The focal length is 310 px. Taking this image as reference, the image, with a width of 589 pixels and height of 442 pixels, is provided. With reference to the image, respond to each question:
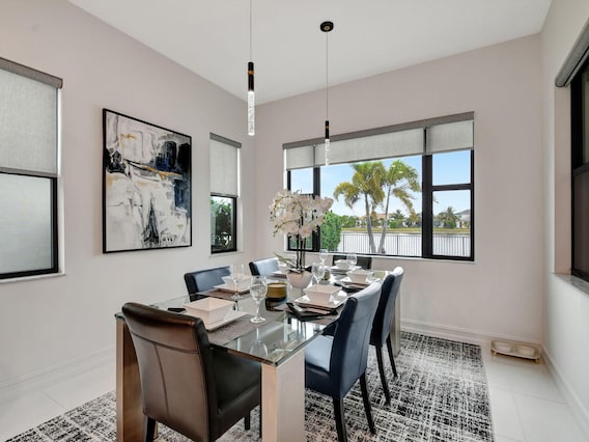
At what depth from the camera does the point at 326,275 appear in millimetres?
2712

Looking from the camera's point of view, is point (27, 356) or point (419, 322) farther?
point (419, 322)

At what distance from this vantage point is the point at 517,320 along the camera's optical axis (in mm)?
3087

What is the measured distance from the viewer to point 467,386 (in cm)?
242

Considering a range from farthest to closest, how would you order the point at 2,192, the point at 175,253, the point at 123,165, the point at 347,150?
the point at 347,150, the point at 175,253, the point at 123,165, the point at 2,192

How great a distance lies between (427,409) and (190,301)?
5.72 ft

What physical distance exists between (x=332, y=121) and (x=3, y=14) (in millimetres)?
3223

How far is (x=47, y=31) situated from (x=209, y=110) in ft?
5.89

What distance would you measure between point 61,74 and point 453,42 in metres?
3.58

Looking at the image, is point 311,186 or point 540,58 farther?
point 311,186

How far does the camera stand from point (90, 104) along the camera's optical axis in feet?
8.49

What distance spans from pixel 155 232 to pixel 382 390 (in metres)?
2.52

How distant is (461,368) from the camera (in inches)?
106

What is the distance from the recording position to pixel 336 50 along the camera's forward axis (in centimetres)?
323

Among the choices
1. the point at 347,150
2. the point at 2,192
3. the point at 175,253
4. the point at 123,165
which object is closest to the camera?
the point at 2,192

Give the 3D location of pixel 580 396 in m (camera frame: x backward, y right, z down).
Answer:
(-2.04, 1.83, 1.13)

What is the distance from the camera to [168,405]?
130 centimetres

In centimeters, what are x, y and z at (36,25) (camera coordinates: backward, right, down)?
(-223, -193, -147)

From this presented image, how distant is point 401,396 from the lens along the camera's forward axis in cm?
225

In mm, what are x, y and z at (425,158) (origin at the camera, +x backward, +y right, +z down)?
(-3595, 1501, -723)

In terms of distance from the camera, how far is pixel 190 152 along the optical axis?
11.6 ft

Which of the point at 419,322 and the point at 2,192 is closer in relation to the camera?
the point at 2,192

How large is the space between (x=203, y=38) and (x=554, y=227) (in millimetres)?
3568
